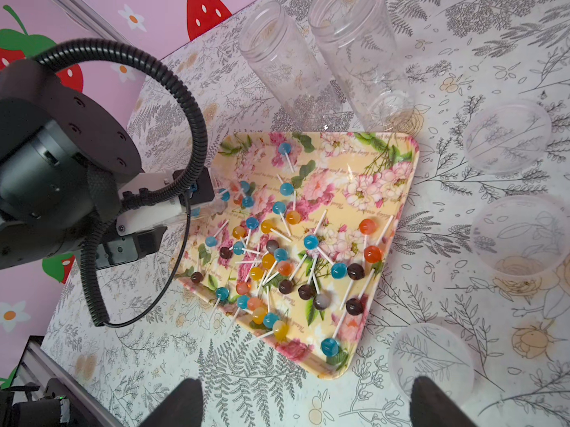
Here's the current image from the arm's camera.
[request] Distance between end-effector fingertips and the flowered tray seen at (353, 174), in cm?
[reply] About 22.7 centimeters.
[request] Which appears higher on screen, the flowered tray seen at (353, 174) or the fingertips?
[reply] The flowered tray seen at (353, 174).
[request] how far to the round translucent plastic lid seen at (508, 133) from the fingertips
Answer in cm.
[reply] About 24.3 centimeters.
